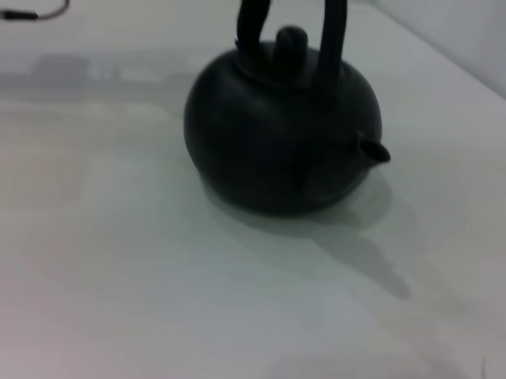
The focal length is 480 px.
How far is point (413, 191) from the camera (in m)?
0.35
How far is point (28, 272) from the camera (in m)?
0.26
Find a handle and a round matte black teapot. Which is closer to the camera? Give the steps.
Handle: at (254, 12), depth ≈ 29.1 cm
Round matte black teapot: at (283, 118), depth ≈ 26.3 cm
Compare the depths: 26.3 < 29.1
Answer: round matte black teapot
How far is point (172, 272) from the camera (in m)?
0.27
